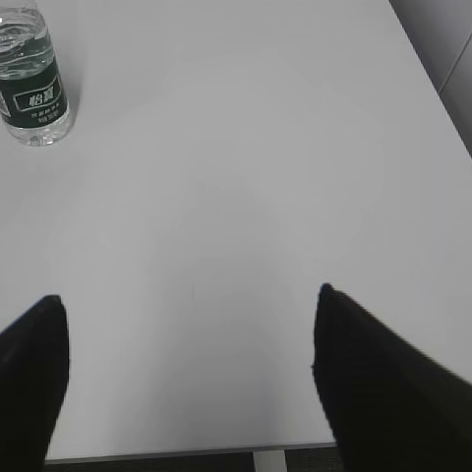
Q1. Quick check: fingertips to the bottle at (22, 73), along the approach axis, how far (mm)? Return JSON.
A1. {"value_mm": 296}

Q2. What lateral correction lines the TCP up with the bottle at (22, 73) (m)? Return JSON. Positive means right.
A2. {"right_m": -0.127}

